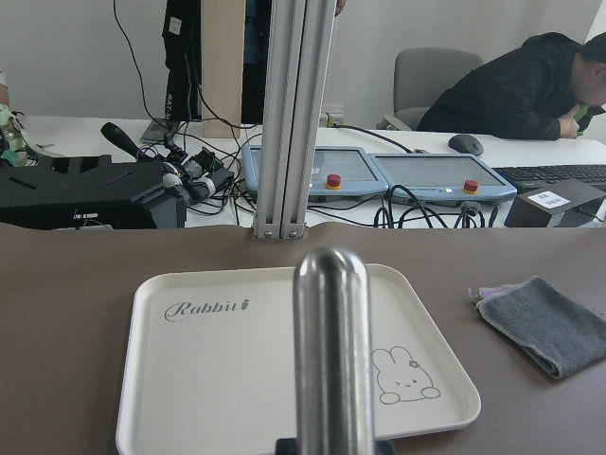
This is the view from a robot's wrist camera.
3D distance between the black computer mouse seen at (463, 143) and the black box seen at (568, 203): 40.7 cm.
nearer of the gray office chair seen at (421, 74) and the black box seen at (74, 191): The black box.
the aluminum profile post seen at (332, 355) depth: 9.1 cm.
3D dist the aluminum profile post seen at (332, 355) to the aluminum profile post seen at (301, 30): 42.1 cm.
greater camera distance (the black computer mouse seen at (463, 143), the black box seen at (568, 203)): The black computer mouse.
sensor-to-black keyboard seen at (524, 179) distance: 106.2 cm.
